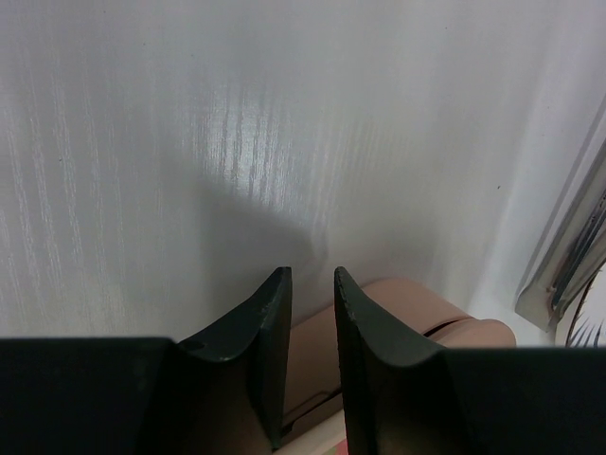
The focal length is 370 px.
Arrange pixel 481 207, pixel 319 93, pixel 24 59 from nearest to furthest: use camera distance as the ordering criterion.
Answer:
pixel 24 59
pixel 319 93
pixel 481 207

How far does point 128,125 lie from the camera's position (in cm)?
10.5

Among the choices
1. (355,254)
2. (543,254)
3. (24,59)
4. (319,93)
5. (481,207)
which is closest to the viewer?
(24,59)

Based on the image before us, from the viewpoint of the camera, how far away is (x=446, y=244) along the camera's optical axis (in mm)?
201

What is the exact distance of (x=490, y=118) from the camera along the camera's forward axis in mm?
179

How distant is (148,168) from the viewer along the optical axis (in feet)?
0.367

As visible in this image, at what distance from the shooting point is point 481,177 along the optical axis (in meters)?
0.194

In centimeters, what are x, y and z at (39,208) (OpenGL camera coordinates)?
(-7.5, 0.6, -10.2)

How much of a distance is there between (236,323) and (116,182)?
0.187 ft

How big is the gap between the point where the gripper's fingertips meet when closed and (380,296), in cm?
3.9

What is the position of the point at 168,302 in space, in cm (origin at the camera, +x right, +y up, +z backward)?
(-5.0, -2.7, -13.2)

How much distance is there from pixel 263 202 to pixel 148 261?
0.145 feet

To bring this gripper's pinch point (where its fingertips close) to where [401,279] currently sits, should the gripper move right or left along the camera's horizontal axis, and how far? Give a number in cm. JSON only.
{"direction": "right", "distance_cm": 4.7}

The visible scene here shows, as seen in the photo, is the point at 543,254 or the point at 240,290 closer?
the point at 240,290

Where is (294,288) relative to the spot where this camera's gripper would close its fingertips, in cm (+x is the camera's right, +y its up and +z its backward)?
(-0.7, -0.7, -1.0)

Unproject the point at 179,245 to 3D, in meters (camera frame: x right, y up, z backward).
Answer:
(-0.044, -0.006, -0.126)

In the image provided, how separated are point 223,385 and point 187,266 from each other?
0.088 meters

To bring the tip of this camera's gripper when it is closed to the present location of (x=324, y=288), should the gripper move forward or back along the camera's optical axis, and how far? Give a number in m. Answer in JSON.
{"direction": "forward", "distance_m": 0.019}

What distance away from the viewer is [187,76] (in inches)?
4.23

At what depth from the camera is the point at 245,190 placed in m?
0.130

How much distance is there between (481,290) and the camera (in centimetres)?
23.8

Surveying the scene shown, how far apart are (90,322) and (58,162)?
0.054 m

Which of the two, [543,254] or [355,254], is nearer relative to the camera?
[355,254]

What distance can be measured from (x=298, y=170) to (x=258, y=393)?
0.289ft

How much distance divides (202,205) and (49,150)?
0.147ft

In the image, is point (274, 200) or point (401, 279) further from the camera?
point (401, 279)

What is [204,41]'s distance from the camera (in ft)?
0.347
